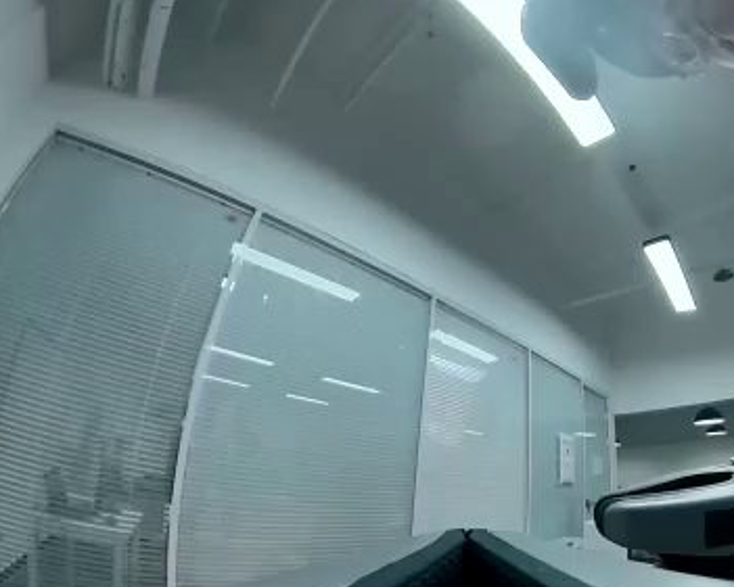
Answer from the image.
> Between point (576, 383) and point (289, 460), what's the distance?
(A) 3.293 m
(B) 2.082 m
A
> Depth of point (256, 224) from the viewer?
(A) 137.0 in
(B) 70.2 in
B
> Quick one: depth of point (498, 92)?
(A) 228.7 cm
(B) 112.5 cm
A
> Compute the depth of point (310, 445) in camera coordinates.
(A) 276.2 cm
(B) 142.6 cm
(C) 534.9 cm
B
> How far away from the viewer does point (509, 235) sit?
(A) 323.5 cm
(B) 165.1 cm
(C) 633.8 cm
A
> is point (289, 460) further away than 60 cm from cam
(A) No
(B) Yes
B
